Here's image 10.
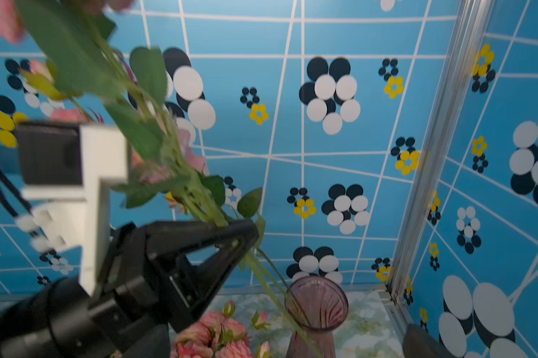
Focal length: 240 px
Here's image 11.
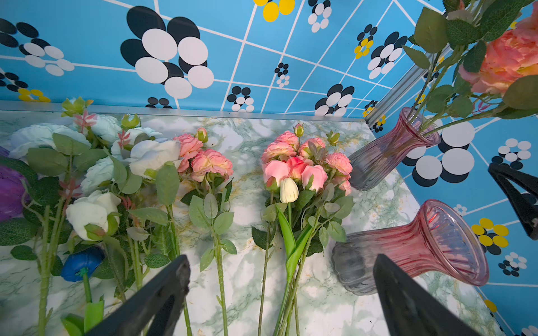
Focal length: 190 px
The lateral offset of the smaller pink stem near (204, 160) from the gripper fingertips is 133mm to the left.
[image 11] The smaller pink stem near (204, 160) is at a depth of 341mm.
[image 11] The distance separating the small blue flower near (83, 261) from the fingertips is 290mm.
